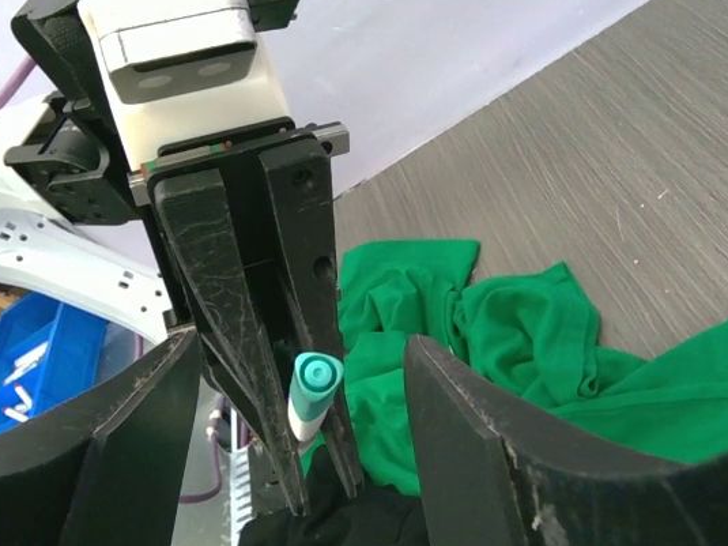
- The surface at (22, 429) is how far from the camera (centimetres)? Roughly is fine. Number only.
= 8
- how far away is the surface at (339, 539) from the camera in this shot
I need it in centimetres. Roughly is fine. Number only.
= 40
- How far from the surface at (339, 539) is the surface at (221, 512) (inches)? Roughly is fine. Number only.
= 8
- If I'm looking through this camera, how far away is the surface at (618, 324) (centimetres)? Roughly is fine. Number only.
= 46
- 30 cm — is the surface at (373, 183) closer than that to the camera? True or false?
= False.
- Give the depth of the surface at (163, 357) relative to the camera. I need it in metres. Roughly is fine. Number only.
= 0.12
